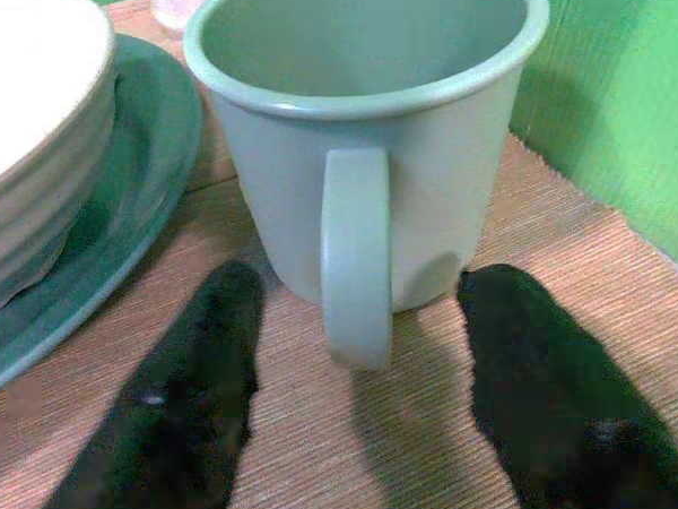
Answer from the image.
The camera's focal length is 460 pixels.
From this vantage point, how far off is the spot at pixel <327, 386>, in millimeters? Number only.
126
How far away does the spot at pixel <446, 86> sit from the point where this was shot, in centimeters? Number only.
8.8
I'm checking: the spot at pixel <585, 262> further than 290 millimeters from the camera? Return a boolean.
False
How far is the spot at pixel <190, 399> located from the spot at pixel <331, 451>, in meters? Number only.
0.061
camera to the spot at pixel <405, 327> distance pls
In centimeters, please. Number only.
13.8
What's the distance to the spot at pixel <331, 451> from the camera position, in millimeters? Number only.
116
